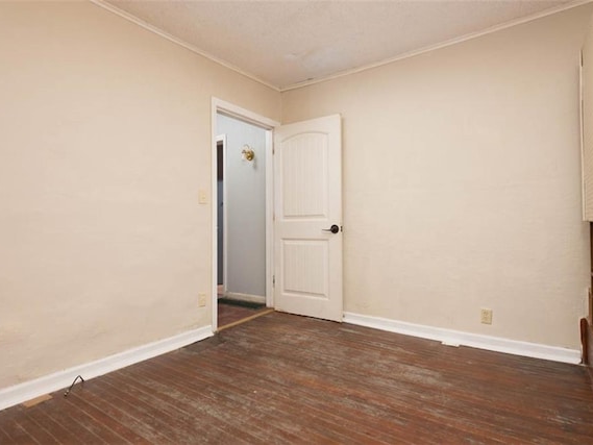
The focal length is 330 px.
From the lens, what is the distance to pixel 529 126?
236 cm

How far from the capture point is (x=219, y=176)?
17.3 ft

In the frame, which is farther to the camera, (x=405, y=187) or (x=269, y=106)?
(x=269, y=106)

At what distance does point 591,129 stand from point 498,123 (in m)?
0.75

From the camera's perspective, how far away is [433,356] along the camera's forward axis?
238 cm

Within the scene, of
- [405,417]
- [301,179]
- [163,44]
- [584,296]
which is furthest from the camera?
[301,179]

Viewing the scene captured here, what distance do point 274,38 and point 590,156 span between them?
2283 millimetres

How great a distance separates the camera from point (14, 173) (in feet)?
6.15

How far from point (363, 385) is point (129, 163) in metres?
2.15

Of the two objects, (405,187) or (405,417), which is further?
(405,187)

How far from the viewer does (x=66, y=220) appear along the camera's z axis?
6.81 feet

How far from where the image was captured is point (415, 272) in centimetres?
286

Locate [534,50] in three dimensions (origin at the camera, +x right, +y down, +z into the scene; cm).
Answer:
(171, -124, 234)

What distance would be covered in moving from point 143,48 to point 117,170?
0.94m

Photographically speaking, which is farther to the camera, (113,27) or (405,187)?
(405,187)

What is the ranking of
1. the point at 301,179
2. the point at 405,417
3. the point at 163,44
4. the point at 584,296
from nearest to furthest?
the point at 405,417 < the point at 584,296 < the point at 163,44 < the point at 301,179

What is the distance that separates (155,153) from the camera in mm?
2544

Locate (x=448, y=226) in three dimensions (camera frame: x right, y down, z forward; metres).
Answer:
(1.25, 0.03, 2.69)

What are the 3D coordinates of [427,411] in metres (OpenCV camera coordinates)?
(0.68, 0.98, 1.71)

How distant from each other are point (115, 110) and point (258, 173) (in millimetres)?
1825

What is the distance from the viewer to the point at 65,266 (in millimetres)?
2070

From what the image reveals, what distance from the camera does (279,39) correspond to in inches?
105

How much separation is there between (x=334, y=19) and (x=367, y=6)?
25 centimetres
